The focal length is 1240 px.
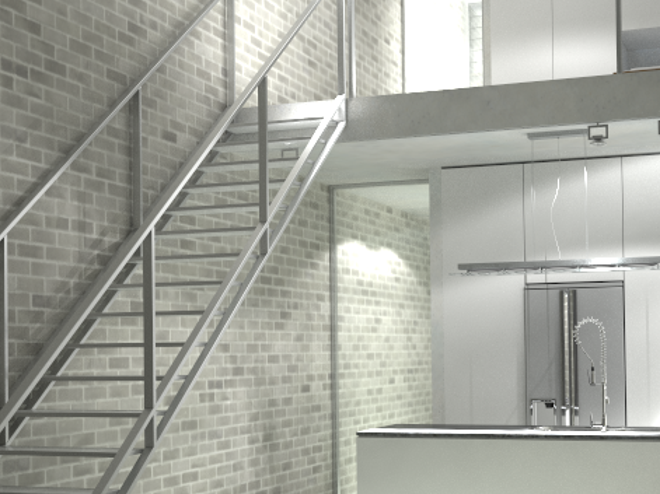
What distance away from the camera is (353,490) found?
10849mm

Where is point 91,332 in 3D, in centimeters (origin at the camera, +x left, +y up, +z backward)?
(139, -50, -722)

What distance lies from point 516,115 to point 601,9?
3.97m

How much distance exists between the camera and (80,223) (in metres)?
7.16

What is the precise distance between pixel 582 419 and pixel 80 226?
438 cm

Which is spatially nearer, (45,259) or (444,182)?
(45,259)

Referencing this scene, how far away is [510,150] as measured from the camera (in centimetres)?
936

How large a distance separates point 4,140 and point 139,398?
199 centimetres

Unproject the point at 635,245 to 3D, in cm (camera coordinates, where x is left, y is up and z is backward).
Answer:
(-233, 1, -955)

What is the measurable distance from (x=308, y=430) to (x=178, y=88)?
11.2 ft

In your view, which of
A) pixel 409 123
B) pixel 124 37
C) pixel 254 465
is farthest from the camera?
pixel 254 465

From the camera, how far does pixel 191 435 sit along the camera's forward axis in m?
8.36

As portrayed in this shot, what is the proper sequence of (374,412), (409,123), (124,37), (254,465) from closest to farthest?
(124,37) < (409,123) < (254,465) < (374,412)

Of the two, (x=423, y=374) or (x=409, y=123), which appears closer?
(x=409, y=123)

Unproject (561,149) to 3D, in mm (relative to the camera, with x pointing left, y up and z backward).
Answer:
(-1714, 722, -9332)

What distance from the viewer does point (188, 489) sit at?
27.2 ft

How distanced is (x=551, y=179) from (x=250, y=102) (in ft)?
7.95

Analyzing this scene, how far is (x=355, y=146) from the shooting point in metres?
9.06

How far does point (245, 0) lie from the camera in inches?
377

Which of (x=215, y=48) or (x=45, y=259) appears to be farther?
(x=215, y=48)

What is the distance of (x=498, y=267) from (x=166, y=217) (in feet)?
7.60

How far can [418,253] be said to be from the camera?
1081 cm

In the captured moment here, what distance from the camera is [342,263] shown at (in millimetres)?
11045
